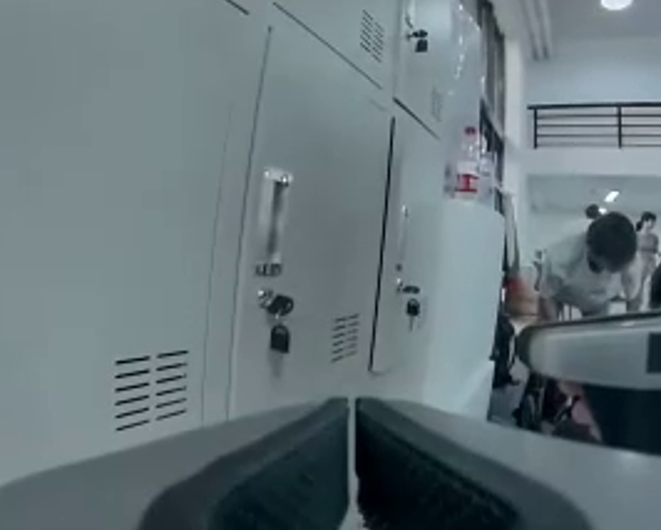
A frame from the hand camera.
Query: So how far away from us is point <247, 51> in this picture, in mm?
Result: 317
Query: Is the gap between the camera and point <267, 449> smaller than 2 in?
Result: nope
